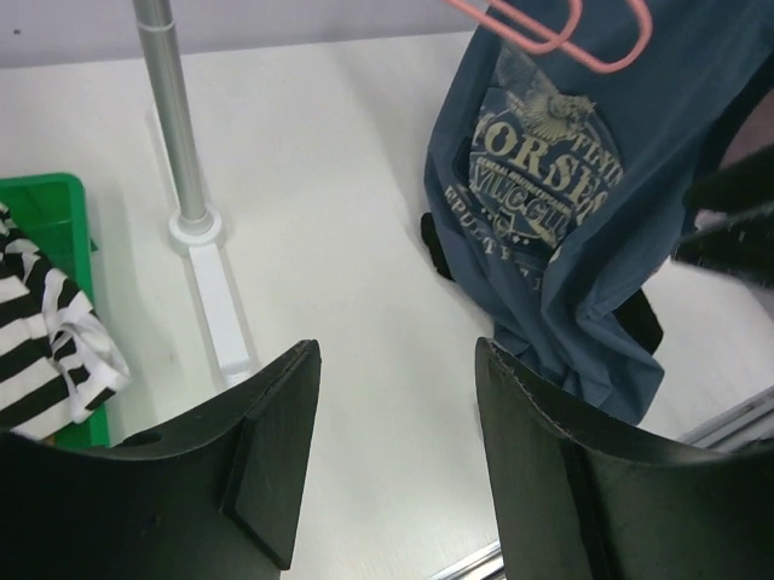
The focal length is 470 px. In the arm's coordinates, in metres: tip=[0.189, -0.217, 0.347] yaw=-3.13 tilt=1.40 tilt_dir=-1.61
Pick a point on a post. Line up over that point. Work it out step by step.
Post: pixel (184, 172)
Where the gripper would land: (314, 487)
Error right in the image: about -0.145 m
Error up in the image: about 0.244 m
Image right, in the arm's axes = (cos(yaw), sin(yaw)) = (cos(-3.13), sin(-3.13)) = (-1.000, -0.012)
Image up, in the arm's axes = (-sin(yaw), cos(yaw)) = (0.012, -1.000)
Move = error right * image right + error up * image up = -0.145 * (-1.000, -0.012) + 0.244 * (0.012, -1.000) = (0.148, -0.242) m
Target = tip + move = (0.189, -0.217) + (0.148, -0.242) = (0.337, -0.459) m
Distance to move = sqrt(0.148^2 + (-0.242)^2) = 0.284 m
Lined up to begin with (within 0.02 m)? 0.284 >= 0.02, so no
